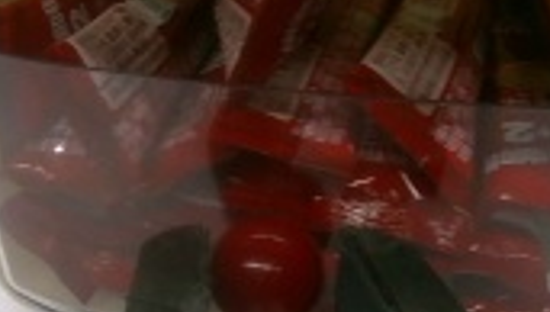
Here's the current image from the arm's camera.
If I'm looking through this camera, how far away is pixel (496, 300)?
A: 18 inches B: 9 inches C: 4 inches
C
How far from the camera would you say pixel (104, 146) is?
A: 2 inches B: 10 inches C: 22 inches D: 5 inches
D
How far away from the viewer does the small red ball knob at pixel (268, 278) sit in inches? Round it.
3 inches
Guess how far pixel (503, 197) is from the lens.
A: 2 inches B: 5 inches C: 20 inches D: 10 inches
B
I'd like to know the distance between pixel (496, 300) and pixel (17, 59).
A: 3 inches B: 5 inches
A
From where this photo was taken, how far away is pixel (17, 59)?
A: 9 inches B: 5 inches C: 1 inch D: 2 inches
B
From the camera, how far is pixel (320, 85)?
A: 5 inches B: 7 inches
A
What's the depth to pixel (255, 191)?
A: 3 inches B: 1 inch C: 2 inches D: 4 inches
D
